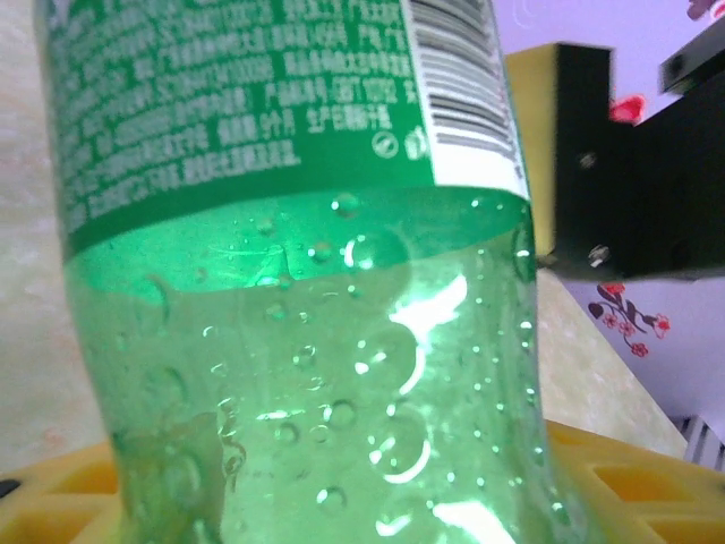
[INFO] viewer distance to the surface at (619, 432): 47 centimeters
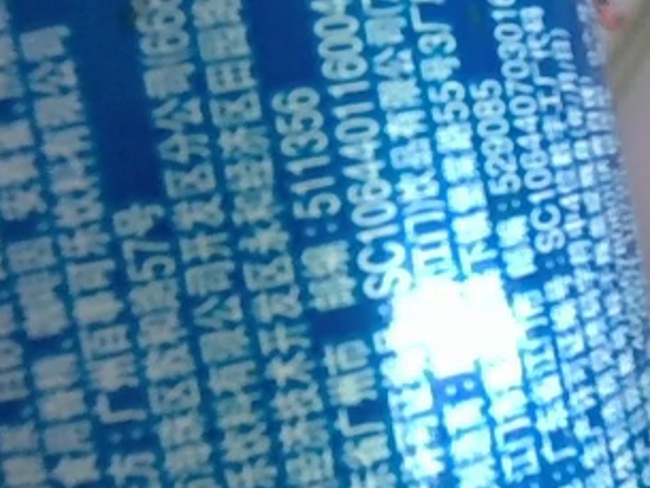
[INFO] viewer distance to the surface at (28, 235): 5 centimeters
